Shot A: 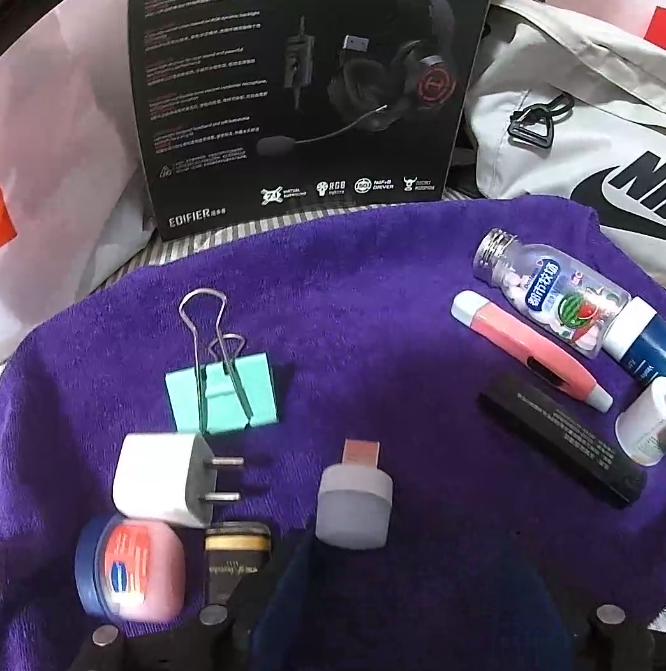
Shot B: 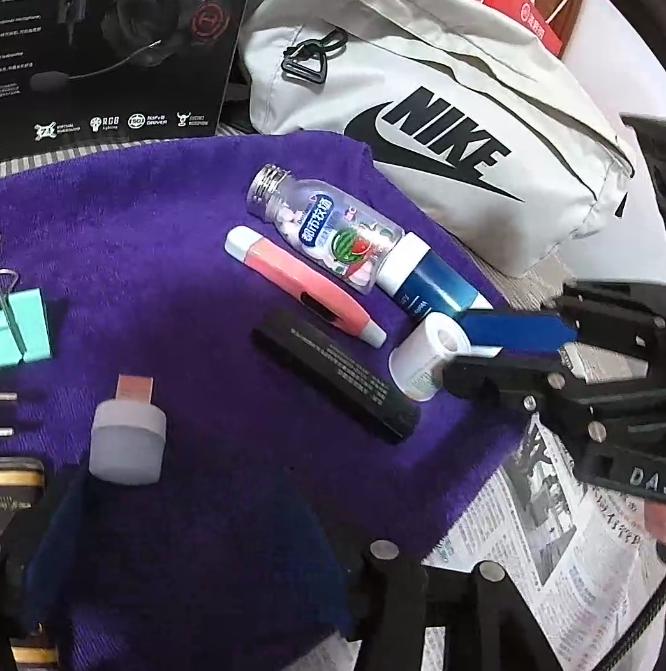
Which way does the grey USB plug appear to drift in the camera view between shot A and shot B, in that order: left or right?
left
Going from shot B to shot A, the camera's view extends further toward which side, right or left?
left
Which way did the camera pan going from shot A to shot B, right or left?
right
